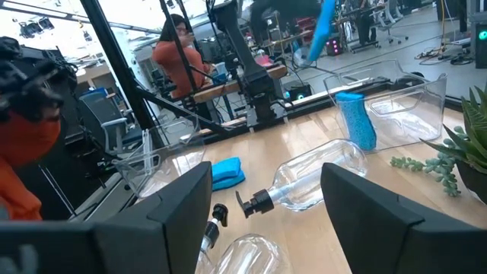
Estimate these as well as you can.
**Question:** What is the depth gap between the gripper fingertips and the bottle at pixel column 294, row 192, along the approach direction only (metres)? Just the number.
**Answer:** 0.206

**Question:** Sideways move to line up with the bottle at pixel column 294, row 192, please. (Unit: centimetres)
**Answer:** right: 6.4

